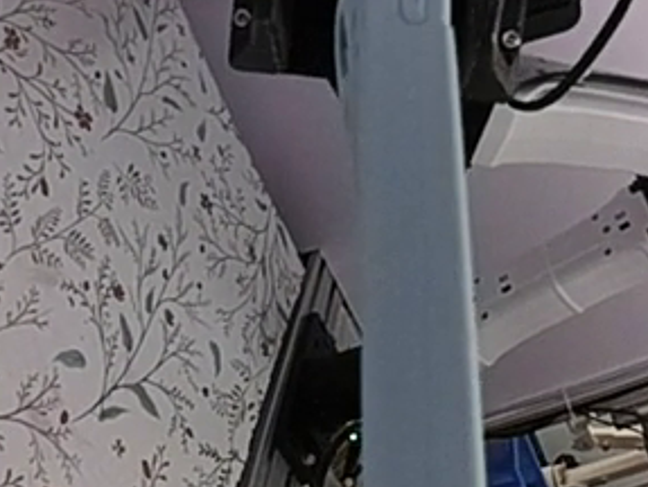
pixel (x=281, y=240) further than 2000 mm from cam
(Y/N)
N
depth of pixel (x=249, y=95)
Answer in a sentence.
The distance between the camera and pixel (x=249, y=95) comes out to 768 mm.
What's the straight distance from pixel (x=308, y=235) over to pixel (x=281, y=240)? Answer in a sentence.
distance from pixel (x=308, y=235) to pixel (x=281, y=240) is roughly 82 mm
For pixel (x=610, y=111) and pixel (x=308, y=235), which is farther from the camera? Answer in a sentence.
Comparing pixel (x=308, y=235) and pixel (x=610, y=111), the more distant object is pixel (x=308, y=235).
